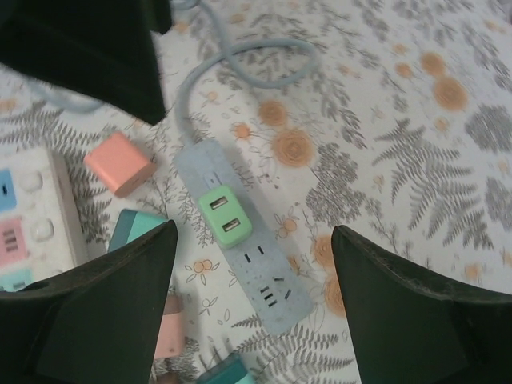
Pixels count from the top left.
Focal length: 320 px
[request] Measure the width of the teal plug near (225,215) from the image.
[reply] 26 millimeters
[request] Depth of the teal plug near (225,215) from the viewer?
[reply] 221 millimeters
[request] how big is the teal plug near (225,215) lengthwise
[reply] 43 millimeters
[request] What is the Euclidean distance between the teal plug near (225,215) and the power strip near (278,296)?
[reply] 86 millimeters
